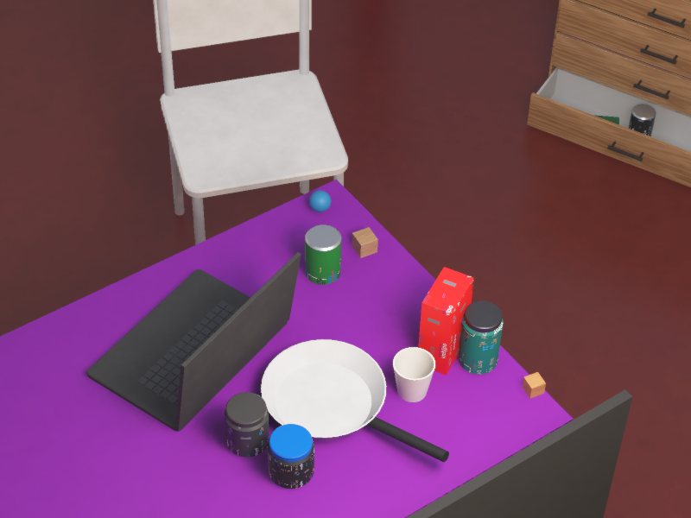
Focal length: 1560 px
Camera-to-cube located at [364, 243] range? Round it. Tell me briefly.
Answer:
The depth at the cube located at [364, 243] is 326 cm.
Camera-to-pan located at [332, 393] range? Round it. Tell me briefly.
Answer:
The depth at the pan located at [332, 393] is 303 cm.
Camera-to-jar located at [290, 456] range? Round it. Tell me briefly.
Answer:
The depth at the jar located at [290, 456] is 281 cm.
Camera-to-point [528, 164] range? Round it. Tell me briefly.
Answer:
The depth at point [528, 164] is 479 cm.
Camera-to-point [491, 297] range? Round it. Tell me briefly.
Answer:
The depth at point [491, 297] is 441 cm.
